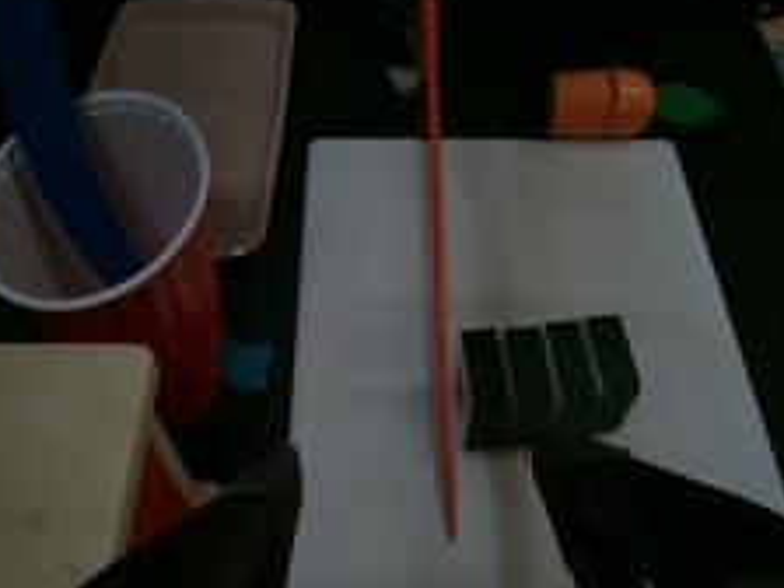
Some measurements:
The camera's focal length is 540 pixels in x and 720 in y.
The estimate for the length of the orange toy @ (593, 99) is 8.2cm.
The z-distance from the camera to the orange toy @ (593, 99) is 39.8cm.
